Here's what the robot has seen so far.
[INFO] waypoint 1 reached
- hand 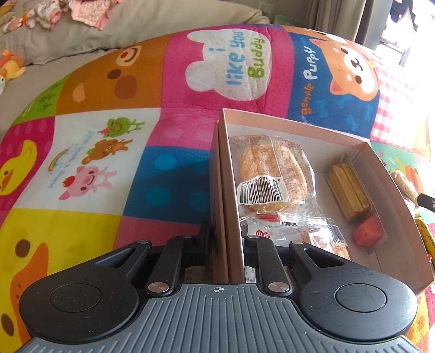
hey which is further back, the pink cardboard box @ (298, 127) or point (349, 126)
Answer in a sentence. Between the pink cardboard box @ (298, 127) and point (349, 126), the greater distance from the camera belongs to point (349, 126).
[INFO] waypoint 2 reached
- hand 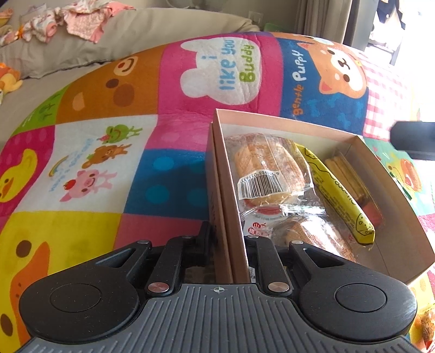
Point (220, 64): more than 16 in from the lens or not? No.
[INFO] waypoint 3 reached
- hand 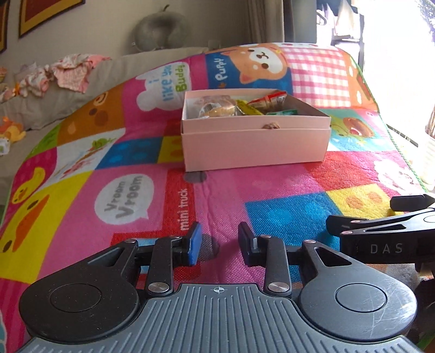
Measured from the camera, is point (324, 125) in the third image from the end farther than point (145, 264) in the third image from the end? Yes.
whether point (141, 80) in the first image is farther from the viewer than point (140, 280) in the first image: Yes.
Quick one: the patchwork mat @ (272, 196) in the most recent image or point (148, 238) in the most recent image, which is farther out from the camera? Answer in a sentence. Ranking point (148, 238) in the most recent image and the patchwork mat @ (272, 196) in the most recent image by depth, the farther comes out as the patchwork mat @ (272, 196) in the most recent image.
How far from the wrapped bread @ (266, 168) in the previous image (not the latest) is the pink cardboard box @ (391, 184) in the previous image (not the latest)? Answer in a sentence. distance from the pink cardboard box @ (391, 184) in the previous image (not the latest) to the wrapped bread @ (266, 168) in the previous image (not the latest) is roughly 5.9 in
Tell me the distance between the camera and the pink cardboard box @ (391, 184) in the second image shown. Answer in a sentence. From where the picture was taken, the pink cardboard box @ (391, 184) in the second image shown is about 6.2 in away.
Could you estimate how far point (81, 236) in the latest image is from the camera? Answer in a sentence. The camera sees point (81, 236) in the latest image at a depth of 6.0 in.
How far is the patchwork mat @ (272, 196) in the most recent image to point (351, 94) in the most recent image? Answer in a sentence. The straight-line distance between the patchwork mat @ (272, 196) in the most recent image and point (351, 94) in the most recent image is 18.7 in.
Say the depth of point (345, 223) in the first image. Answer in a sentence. The range from the camera to point (345, 223) in the first image is 7.5 in.
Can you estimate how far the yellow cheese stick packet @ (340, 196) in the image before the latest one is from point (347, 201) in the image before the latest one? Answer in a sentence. The segment joining point (347, 201) in the image before the latest one and the yellow cheese stick packet @ (340, 196) in the image before the latest one has a length of 0.4 in.
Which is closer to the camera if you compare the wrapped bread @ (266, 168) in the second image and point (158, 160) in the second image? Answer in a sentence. Comparing how far the wrapped bread @ (266, 168) in the second image and point (158, 160) in the second image are from the camera, the nearer is the wrapped bread @ (266, 168) in the second image.
